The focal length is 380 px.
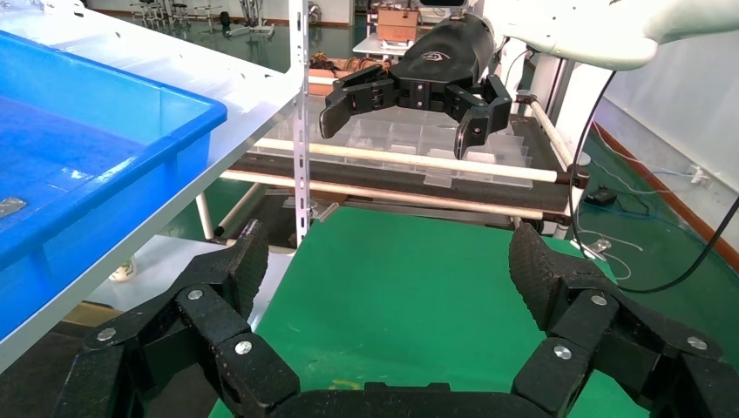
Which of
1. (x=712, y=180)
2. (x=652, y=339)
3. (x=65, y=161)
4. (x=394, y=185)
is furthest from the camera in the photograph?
(x=712, y=180)

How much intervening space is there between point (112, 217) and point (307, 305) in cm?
37.6

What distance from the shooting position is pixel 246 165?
107.6cm

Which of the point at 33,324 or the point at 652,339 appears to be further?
the point at 33,324

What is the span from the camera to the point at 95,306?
0.684 meters

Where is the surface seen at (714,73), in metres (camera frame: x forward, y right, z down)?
(2.209, 2.018, -0.824)

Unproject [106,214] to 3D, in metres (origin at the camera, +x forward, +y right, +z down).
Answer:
(0.258, -0.181, 0.001)

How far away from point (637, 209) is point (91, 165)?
282.6 cm

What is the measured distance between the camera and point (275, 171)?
3.489 ft

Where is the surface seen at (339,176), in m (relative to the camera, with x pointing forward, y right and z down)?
(1.057, -0.086, -0.104)

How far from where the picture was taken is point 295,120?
64.4cm

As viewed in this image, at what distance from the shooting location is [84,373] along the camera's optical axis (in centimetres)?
8.1

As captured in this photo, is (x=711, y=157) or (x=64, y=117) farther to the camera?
(x=711, y=157)

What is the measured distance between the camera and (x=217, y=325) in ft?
0.315

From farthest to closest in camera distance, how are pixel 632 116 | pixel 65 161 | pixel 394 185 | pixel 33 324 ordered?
1. pixel 632 116
2. pixel 394 185
3. pixel 65 161
4. pixel 33 324

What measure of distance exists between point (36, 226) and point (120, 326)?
15.6 cm

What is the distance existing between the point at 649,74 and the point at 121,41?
10.804 feet

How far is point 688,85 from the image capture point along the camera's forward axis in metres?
2.384

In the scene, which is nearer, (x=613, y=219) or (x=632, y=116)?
(x=613, y=219)

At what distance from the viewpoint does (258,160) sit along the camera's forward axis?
108.8cm

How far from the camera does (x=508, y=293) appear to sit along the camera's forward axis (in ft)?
2.119

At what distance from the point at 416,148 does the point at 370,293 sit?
0.621 metres

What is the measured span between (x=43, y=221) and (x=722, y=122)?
294.8 centimetres
